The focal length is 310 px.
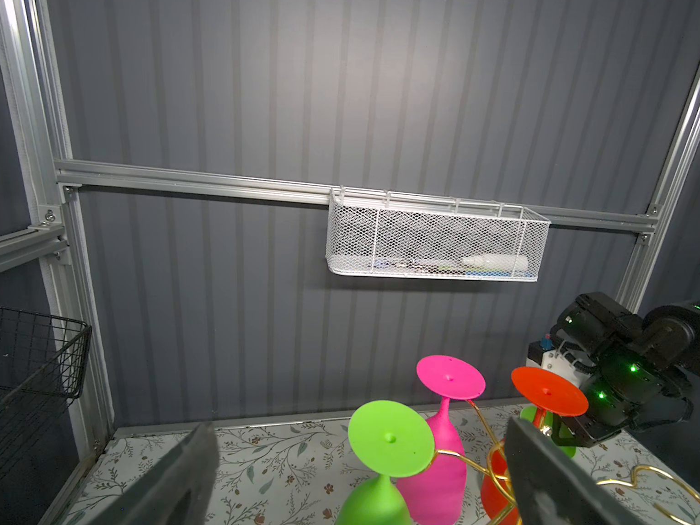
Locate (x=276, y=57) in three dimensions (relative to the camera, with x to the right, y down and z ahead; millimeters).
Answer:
(-117, -310, 501)

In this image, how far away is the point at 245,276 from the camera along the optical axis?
1.971 feet

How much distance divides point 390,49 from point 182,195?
0.43 meters

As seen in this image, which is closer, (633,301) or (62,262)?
(62,262)

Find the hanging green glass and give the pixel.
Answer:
(391, 437)

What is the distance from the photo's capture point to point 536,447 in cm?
7.8

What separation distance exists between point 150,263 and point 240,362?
0.25m

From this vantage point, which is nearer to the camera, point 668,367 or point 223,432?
point 668,367

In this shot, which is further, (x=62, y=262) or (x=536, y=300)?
(x=536, y=300)

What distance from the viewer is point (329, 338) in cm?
67.3

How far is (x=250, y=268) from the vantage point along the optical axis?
1.960 ft

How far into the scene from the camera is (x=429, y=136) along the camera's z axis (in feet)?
1.88

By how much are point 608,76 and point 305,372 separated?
850mm

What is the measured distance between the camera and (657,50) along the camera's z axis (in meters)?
0.59

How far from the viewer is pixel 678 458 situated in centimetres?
65.7

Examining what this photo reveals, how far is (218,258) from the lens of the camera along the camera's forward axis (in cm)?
58.3

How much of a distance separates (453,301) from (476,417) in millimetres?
267

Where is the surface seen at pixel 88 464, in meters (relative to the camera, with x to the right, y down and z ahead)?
(-0.478, 0.346, 0.581)
